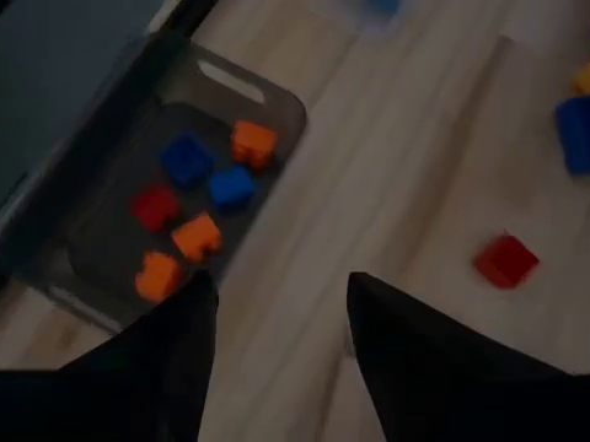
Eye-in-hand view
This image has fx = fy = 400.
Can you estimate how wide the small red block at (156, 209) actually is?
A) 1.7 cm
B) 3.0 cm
B

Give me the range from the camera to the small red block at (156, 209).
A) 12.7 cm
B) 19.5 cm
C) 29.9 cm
C

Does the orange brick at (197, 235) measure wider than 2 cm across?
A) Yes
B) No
A

